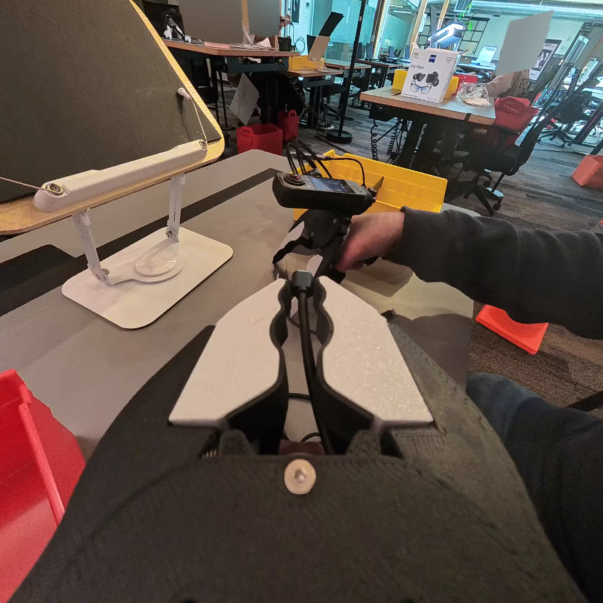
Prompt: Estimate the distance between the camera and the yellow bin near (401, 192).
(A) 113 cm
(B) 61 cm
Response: B

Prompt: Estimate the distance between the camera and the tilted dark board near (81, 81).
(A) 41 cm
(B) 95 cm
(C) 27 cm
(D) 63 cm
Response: C

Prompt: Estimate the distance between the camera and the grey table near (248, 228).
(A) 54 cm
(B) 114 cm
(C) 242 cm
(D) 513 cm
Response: A

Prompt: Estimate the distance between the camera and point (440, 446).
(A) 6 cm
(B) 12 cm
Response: A

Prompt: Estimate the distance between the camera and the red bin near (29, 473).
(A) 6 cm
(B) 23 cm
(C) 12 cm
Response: B

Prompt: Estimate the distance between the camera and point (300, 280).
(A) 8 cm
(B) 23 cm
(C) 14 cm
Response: C

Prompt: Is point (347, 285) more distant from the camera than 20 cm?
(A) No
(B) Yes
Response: B

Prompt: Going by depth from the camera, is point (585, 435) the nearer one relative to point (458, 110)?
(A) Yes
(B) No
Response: A

